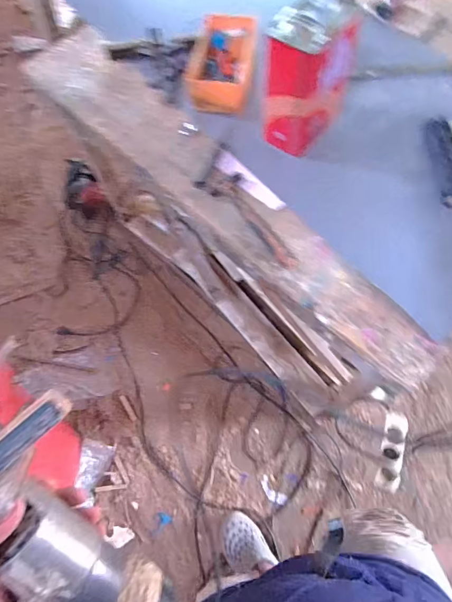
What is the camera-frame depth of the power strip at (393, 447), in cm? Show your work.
Edge pixels: (399, 412), (386, 491)
Physical span across the view ≈ 17.5 cm
Span in pixels = √((399 − 386)² + (491 − 412)²) = 80 px
Focal length ≈ 410 px
Distance = focal length × physical span ÷ span in pixels = 410 × 17.5 ÷ 80 = 89.7 cm
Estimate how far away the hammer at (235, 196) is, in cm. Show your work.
Edge pixels: (217, 143), (291, 267)
Physical span across the view ≈ 29.4 cm
Span in pixels = √((291 − 217)² + (267 − 143)²) = 144 px
Distance = focal length × physical span ÷ span in pixels = 410 × 29.4 ÷ 144 = 83.7 cm
